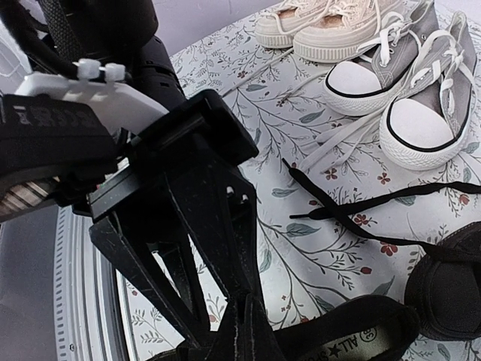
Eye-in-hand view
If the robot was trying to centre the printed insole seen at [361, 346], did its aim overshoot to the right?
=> no
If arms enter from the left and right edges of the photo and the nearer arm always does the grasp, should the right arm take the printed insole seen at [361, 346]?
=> yes
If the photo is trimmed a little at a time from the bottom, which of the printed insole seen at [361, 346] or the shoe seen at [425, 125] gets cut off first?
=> the printed insole
